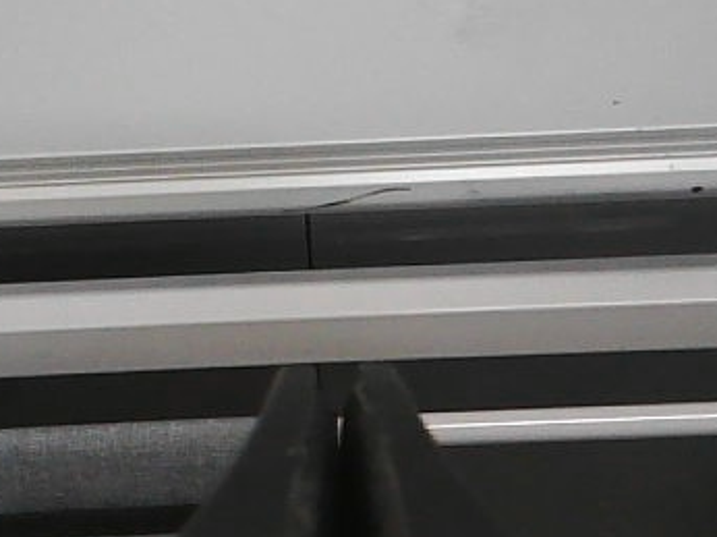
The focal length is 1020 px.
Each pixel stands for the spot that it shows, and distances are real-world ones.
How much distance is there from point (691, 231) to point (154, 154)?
148 millimetres

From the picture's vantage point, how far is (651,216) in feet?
0.920

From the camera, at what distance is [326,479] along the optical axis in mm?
92

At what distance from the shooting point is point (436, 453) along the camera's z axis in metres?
0.094

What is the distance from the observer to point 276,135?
0.846ft

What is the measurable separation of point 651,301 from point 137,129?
0.489 ft

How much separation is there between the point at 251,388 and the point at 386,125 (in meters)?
0.111

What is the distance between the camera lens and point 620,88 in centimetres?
25.0

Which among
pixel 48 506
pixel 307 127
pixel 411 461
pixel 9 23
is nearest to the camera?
pixel 411 461

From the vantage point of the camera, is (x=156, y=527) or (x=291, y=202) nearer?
(x=291, y=202)

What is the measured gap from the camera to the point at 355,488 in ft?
0.309

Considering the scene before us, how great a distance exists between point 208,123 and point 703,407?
0.611ft

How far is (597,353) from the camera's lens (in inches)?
12.51

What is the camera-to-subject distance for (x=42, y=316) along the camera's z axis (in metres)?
0.293

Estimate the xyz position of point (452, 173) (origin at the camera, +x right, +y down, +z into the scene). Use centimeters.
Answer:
(2.4, -2.5, 26.3)

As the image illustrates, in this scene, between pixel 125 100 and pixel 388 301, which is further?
pixel 388 301

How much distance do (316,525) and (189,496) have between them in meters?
0.271

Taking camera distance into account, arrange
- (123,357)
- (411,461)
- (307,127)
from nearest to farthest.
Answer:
(411,461), (307,127), (123,357)

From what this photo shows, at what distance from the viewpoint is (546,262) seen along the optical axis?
0.968 feet

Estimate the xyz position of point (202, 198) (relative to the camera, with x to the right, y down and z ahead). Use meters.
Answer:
(-0.041, -0.018, 0.264)

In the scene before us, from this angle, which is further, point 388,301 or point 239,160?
point 388,301

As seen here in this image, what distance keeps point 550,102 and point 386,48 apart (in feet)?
0.145

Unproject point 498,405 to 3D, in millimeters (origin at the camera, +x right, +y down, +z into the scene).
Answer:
(45, 43, 336)
